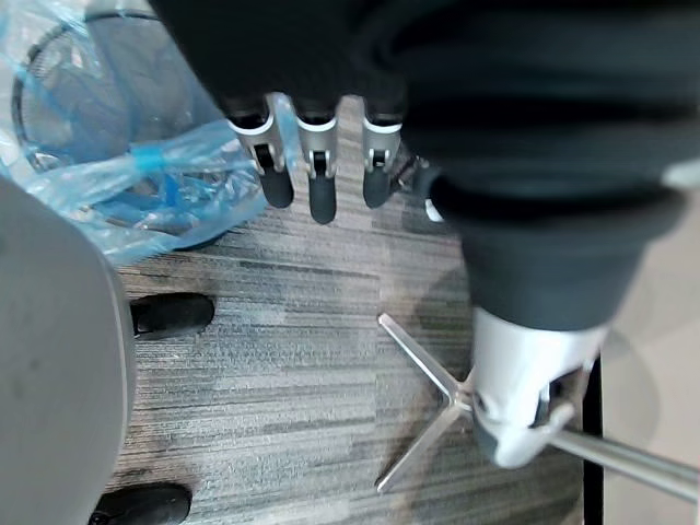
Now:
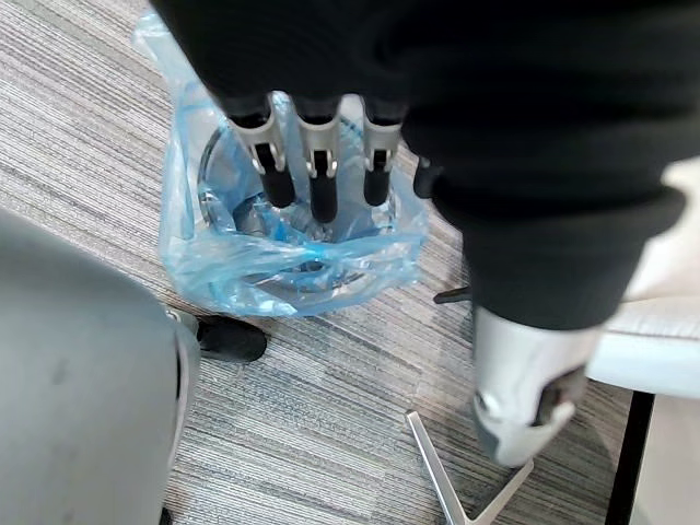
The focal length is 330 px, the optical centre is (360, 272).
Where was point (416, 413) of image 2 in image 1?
[386, 315]
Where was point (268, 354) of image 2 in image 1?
[220, 314]
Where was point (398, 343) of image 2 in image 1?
[347, 259]
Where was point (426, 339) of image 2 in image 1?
[372, 245]
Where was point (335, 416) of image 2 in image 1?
[311, 345]
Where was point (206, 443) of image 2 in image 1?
[194, 415]
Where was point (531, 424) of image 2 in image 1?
on the gripper
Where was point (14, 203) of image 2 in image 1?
out of view
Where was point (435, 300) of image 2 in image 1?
[369, 205]
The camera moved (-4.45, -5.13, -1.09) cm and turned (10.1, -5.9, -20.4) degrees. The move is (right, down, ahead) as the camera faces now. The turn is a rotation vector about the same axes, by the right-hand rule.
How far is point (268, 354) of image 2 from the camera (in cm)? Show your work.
In image 1: (220, 314)
Lens distortion: small
With the camera's turn undone = (220, 314) rotated by (-10.1, 5.9, 20.4) degrees = (239, 325)
Parallax in x = 239 - 268 = -29 px
Pixels from centre = 239 - 360 = -121 px
Depth = (focal length · move right - pixels from centre · move ahead) / parallax = (330 · (-4.45) - (-121) · (-1.09)) / (-29) = (-1468.5 - 131.89) / (-29) = -1600.39 / (-29) = 55.2 cm
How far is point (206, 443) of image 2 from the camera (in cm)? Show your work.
In image 1: (194, 415)
Lens distortion: small
With the camera's turn undone = (194, 415) rotated by (-10.1, 5.9, 20.4) degrees = (173, 413)
Parallax in x = 173 - 206 = -33 px
Pixels from centre = 173 - 360 = -187 px
Depth = (focal length · move right - pixels from centre · move ahead) / parallax = (330 · (-4.45) - (-187) · (-1.09)) / (-33) = (-1468.5 - 203.83) / (-33) = -1672.33 / (-33) = 50.7 cm
